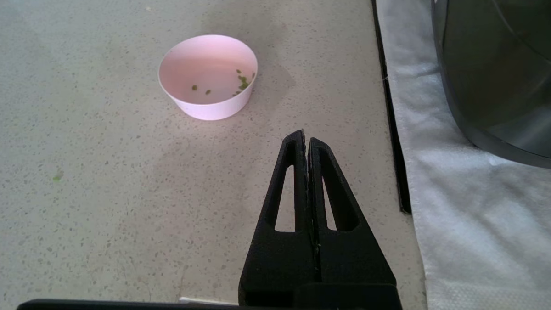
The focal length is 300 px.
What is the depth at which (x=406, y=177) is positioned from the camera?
1.082ft

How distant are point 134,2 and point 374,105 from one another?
0.42m

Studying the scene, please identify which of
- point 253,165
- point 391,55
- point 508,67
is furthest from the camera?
point 391,55

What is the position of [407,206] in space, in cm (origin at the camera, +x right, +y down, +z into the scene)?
(13.8, 5.4, 31.3)

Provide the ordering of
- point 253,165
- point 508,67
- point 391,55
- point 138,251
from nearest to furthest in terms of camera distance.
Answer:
point 508,67 → point 138,251 → point 253,165 → point 391,55

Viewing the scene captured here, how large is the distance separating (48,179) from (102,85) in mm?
142

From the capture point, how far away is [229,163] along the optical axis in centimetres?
34.2

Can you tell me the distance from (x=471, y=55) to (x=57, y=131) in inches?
18.25

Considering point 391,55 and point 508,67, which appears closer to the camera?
point 508,67

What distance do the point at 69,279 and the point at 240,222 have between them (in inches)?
6.67

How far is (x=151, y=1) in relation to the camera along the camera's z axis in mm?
493

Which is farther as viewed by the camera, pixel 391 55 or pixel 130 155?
pixel 391 55

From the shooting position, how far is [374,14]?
1.559ft

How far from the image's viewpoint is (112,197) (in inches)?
12.69

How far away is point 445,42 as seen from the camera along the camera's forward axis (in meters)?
0.30

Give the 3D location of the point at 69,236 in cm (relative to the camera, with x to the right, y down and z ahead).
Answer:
(-21.0, 8.3, 30.1)

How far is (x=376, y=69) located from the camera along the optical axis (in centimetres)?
41.5

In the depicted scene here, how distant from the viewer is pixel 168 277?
0.923 ft

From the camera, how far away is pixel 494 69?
0.26m

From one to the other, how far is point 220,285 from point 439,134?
297 mm

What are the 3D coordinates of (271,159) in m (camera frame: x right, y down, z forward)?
(-0.005, 0.005, 0.345)

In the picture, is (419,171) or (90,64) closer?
(419,171)

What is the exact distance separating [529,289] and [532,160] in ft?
0.42
